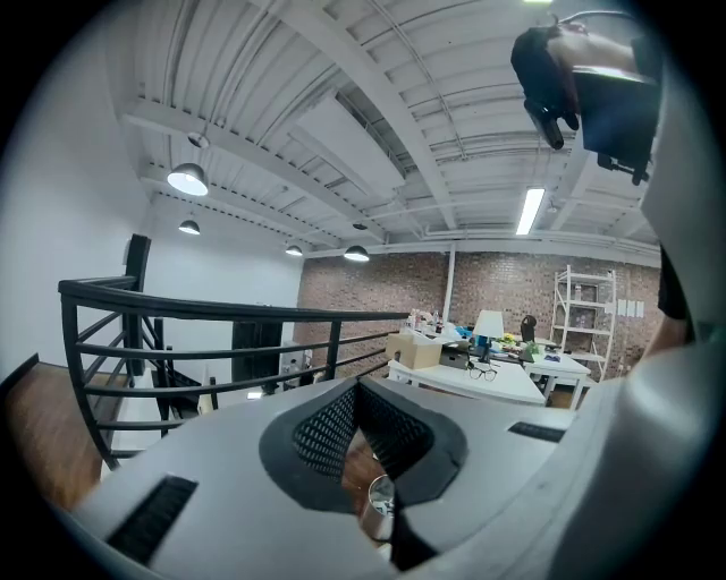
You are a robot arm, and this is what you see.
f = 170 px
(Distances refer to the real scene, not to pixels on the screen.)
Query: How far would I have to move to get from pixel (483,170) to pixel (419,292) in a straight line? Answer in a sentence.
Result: Taking depth into account, pixel (483,170) and pixel (419,292) are 9.3 feet apart.
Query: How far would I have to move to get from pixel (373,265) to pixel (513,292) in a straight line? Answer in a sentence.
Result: Taking depth into account, pixel (373,265) and pixel (513,292) are 11.6 feet apart.
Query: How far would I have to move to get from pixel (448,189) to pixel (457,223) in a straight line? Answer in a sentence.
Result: Taking depth into account, pixel (448,189) and pixel (457,223) are 3.5 feet apart.
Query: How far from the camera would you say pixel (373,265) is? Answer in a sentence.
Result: The distance between the camera and pixel (373,265) comes out to 16.3 feet.
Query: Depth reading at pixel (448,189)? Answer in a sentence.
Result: The camera is separated from pixel (448,189) by 8.0 feet.
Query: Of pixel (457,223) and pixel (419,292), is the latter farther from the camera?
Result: Yep
